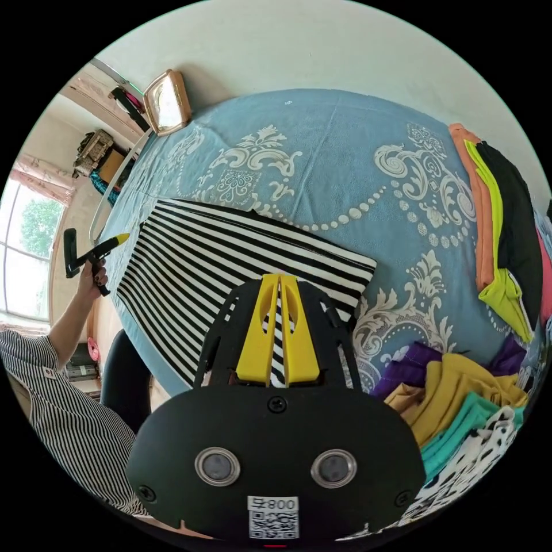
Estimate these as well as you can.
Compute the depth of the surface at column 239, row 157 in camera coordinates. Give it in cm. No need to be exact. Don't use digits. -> Thirty-one centimetres
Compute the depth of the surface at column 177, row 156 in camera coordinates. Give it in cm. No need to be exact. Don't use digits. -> Forty-three centimetres
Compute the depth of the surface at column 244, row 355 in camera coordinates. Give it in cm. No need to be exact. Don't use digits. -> Seven centimetres
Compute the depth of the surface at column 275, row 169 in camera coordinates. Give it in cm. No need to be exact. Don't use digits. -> Twenty-eight centimetres
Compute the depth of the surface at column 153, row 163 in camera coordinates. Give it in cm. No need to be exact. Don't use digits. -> Fifty-one centimetres
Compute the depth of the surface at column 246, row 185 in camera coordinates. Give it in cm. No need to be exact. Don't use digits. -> Twenty-nine centimetres
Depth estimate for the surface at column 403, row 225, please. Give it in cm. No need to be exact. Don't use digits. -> Nineteen centimetres
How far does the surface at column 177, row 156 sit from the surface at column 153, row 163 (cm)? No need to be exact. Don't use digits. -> Twenty-six centimetres
